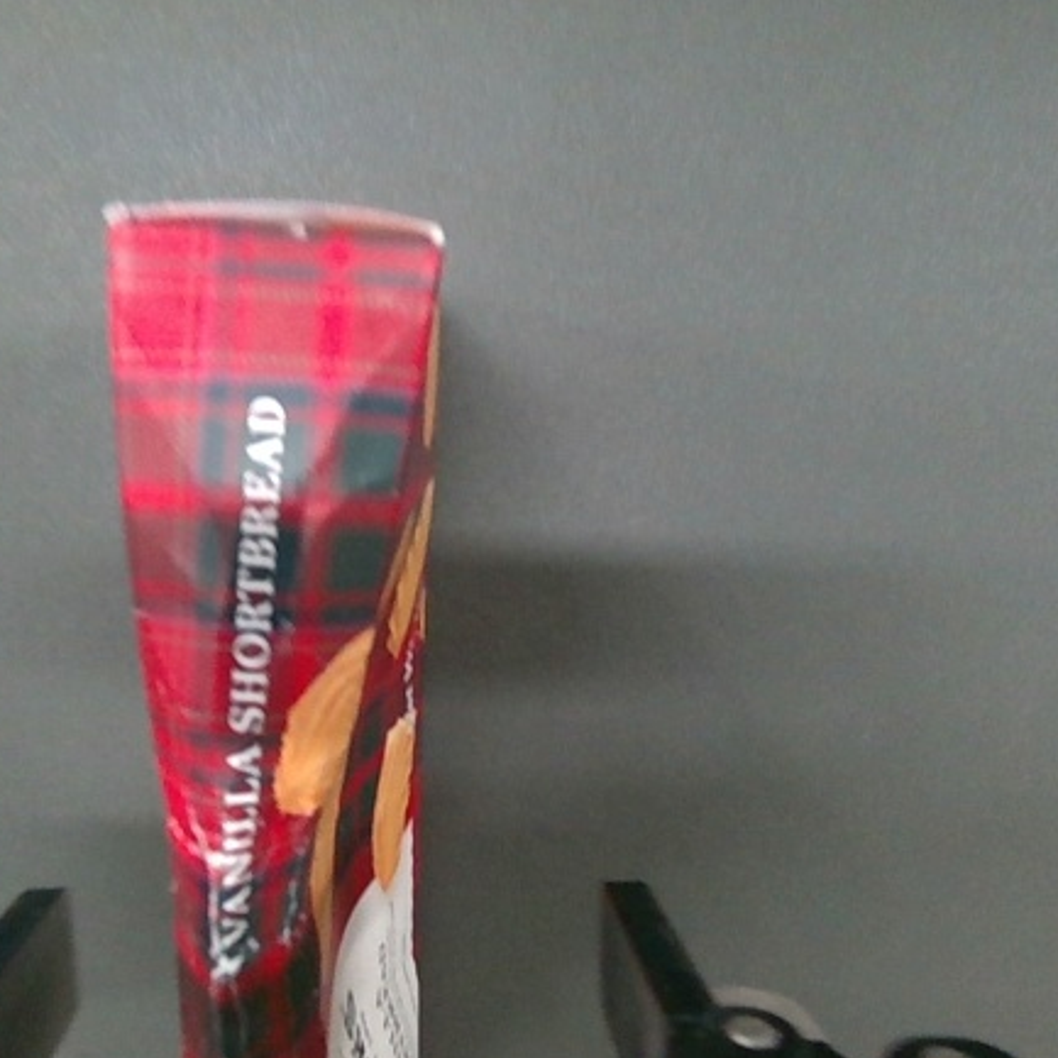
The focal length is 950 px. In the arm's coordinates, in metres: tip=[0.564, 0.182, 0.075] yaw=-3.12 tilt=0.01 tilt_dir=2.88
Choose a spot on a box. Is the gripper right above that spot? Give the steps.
Box: at (284, 678)
Going straight down, the gripper lands at: (330, 897)
Gap right in the image: about -0.002 m
Gap up in the image: about 0.049 m
Image right, in the arm's axes = (cos(yaw), sin(yaw)) = (cos(-3.12), sin(-3.12)) = (-1.000, -0.022)
Image up, in the arm's axes = (-sin(yaw), cos(yaw)) = (0.022, -1.000)
Move = gap right * image right + gap up * image up = -0.002 * (-1.000, -0.022) + 0.049 * (0.022, -1.000) = (0.003, -0.049) m
Goal = tip + move = (0.564, 0.182) + (0.003, -0.049) = (0.567, 0.133) m
Distance to move = sqrt(0.003^2 + (-0.049)^2) = 0.049 m
Lined up (within 0.02 m)? 0.049 >= 0.02, so no
